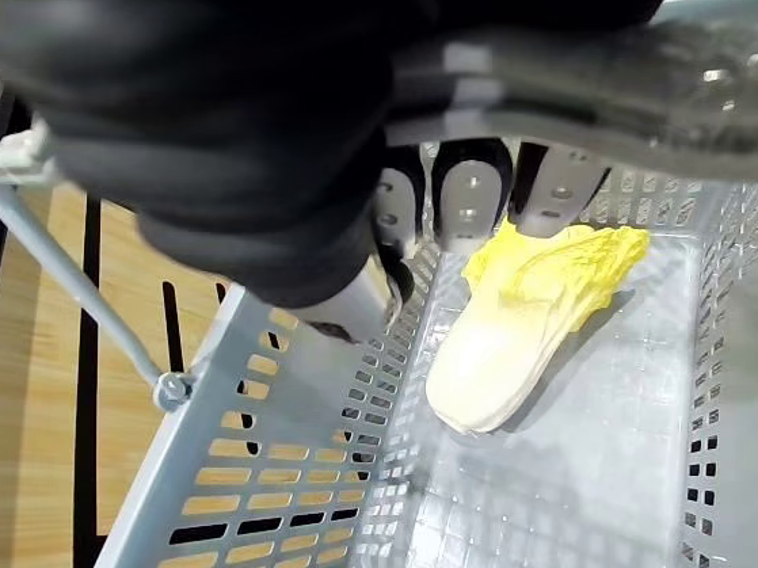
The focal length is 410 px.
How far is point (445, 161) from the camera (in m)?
0.083
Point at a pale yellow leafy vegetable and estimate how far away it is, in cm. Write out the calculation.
Location: (528, 293)
Opposite edges: (430, 405), (588, 226)
Size in the image = √((588 − 430)² + (405 − 226)²) = 239 px
Real size ≈ 16.5 cm
Depth = focal length × real size ÷ size in the image = 410 × 16.5 ÷ 239 = 28.3 cm
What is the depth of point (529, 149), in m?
0.085
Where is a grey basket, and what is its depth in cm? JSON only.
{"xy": [671, 446], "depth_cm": 25.0}
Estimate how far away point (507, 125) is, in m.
0.065
